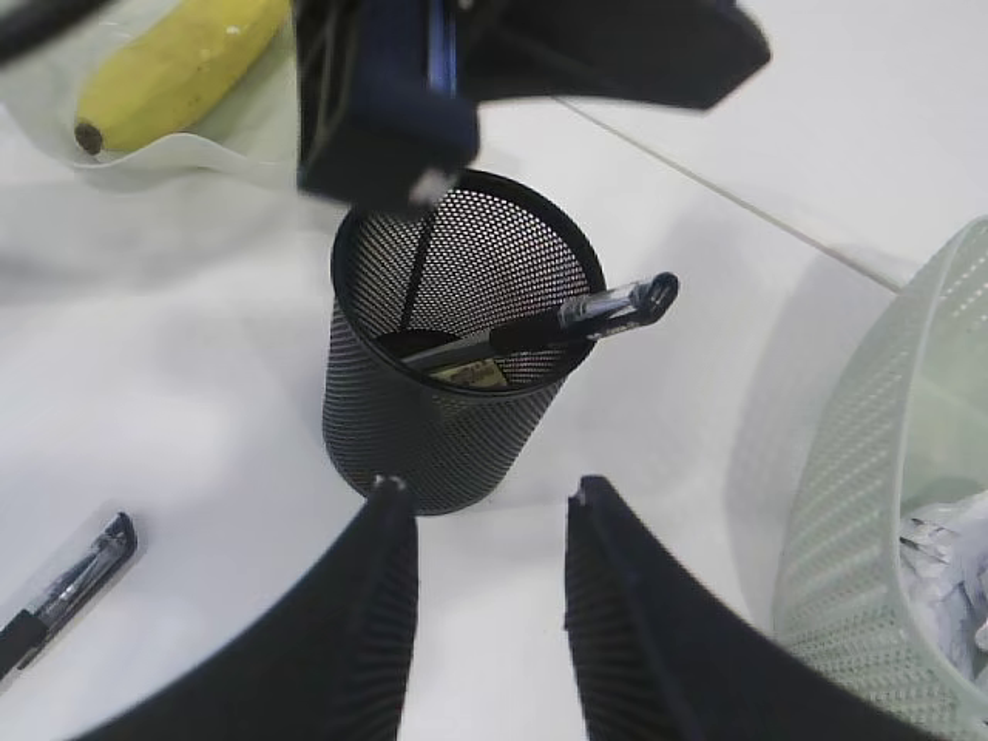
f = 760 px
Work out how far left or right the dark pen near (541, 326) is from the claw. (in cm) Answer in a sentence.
The side-to-side move that centers the gripper on the dark pen near (541, 326) is 1.7cm to the right.
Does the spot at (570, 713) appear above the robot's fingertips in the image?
No.
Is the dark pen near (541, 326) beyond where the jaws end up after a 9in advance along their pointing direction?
No
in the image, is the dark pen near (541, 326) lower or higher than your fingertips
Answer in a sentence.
In the image, the dark pen near (541, 326) appears higher than the fingertips.
